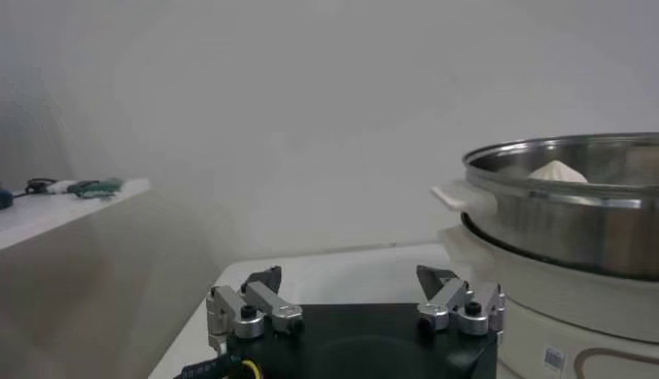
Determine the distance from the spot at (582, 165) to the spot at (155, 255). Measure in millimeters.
Measured point to point, the spot at (582, 165) and the spot at (155, 255) are 802 millimetres apart.
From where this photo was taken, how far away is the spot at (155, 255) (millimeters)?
The depth of the spot at (155, 255) is 736 millimetres.
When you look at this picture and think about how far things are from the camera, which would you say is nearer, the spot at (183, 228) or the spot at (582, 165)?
Of the spot at (582, 165) and the spot at (183, 228), the one nearer the lens is the spot at (582, 165).
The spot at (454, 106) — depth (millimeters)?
Measured from the camera, the spot at (454, 106) is 644 millimetres away.
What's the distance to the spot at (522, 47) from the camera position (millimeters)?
In this image, the depth of the spot at (522, 47) is roughly 615 millimetres.
